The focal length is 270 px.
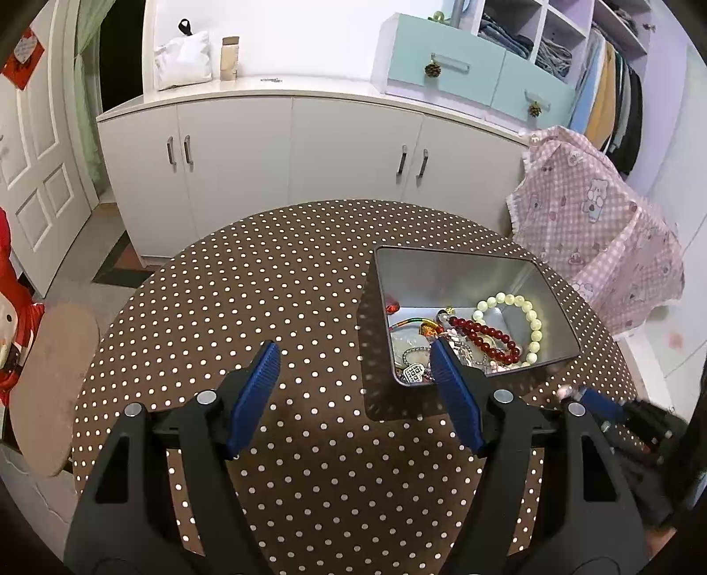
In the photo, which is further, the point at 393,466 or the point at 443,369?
the point at 393,466

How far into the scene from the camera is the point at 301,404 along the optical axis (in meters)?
0.158

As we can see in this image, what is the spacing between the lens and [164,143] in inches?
25.63

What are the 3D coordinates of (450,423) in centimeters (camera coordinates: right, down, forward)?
(6.5, 10.2, 15.9)

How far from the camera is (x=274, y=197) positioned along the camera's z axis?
0.843 meters

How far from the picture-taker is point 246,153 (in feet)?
2.384

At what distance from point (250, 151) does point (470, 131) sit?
667 mm

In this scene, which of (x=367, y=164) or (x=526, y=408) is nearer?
(x=526, y=408)

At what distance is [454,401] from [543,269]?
1.013 ft

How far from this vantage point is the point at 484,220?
934 millimetres

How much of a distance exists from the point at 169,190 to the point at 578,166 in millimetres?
1351

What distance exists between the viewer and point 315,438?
0.469 ft

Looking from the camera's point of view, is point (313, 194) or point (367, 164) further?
point (313, 194)

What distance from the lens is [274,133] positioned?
0.692m

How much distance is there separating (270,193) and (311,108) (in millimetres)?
306

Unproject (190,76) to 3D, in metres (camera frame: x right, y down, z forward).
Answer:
(-0.673, -0.808, 0.750)

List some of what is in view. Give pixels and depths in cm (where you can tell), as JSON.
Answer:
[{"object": "pale bead bracelet", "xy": [533, 316]}, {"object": "red bead bracelet", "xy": [486, 335]}, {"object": "grey metal box", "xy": [459, 265], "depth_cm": 18.8}]

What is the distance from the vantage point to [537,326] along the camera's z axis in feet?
0.579
